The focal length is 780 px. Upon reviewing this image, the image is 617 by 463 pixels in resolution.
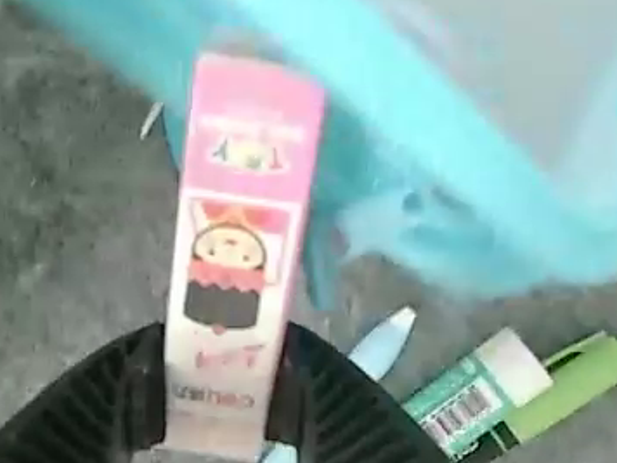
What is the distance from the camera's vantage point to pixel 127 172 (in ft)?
0.670

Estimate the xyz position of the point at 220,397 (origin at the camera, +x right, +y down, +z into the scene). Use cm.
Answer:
(-1.4, 2.7, 12.4)

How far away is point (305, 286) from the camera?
0.710 ft

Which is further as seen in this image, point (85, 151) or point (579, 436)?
point (579, 436)

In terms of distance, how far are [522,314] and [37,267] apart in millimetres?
136

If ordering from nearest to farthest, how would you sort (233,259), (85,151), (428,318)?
(233,259)
(85,151)
(428,318)

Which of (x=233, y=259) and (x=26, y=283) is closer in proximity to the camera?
(x=233, y=259)

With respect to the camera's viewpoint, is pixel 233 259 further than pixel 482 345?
No

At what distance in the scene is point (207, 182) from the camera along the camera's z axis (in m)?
0.109

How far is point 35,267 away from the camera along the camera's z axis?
0.210 metres

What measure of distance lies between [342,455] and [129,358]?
0.121 ft

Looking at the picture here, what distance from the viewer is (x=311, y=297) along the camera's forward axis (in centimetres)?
21.2

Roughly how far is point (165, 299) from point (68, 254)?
0.029 meters

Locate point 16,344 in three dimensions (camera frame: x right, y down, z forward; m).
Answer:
(-0.082, 0.032, 0.215)

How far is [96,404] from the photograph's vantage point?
107 mm

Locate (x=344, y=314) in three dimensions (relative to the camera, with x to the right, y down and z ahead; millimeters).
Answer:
(10, 24, 221)

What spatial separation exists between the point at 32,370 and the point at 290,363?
0.404 feet

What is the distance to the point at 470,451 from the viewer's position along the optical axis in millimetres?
228

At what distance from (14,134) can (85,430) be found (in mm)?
119

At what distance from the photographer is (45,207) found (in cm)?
20.5

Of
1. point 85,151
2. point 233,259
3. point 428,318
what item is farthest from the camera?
point 428,318

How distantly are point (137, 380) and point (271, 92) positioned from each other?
1.82 inches

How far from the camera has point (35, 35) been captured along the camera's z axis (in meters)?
0.192
